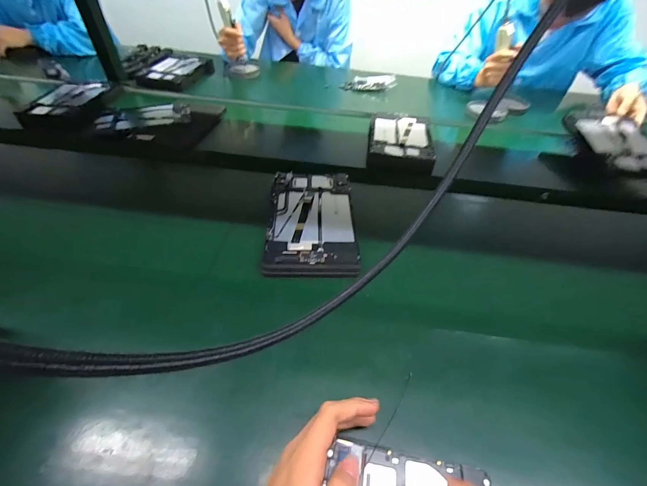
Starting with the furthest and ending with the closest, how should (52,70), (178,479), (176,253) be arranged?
(52,70) → (176,253) → (178,479)

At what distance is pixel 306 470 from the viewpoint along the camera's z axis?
0.765 ft

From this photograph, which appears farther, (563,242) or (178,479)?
(563,242)

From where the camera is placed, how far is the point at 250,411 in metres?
0.336

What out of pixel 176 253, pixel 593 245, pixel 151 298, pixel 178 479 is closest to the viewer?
pixel 178 479

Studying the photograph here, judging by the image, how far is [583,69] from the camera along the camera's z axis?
3.329 feet

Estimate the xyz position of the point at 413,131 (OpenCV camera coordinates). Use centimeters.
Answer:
(23.4, -28.8, 76.3)

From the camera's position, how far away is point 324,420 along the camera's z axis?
257mm

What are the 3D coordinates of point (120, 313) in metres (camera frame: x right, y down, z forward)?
(-0.336, 0.116, 0.488)

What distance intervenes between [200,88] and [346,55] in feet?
1.881

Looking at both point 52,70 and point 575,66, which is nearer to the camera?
point 52,70

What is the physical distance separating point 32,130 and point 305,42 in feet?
3.035

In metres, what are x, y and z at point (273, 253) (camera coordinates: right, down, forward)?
(-0.079, 0.016, 0.461)

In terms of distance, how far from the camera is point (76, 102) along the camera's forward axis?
812 mm

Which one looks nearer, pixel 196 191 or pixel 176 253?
pixel 176 253

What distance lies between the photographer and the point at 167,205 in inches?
47.44

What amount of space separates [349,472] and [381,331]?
0.195 metres

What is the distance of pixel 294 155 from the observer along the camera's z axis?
1.363 meters

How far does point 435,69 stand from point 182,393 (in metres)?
1.255

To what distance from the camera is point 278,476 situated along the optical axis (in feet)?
0.779

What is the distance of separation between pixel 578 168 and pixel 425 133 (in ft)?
1.308

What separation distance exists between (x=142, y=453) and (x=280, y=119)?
115.6cm

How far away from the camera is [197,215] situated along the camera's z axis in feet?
4.444
